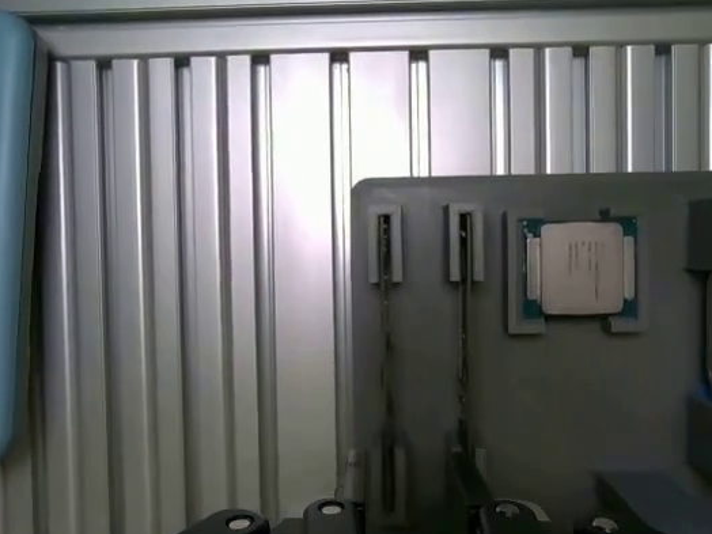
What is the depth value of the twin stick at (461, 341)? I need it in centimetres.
From where the picture was taken, the twin stick at (461, 341) is about 25.7 cm away.
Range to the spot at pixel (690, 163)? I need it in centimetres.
The distance from the camera to the spot at pixel (690, 163) is 25.8 cm.
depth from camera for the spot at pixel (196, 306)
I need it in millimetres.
The z-distance from the camera to the spot at pixel (196, 306) is 273 mm.
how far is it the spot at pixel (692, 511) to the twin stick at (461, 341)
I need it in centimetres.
distance from the spot at pixel (692, 511) to the twin stick at (461, 341) is roughly 11.7 cm
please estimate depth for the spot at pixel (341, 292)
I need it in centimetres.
Seen from the camera, the spot at pixel (341, 292) lies at a depth of 27.1 cm.
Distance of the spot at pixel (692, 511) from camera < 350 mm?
yes
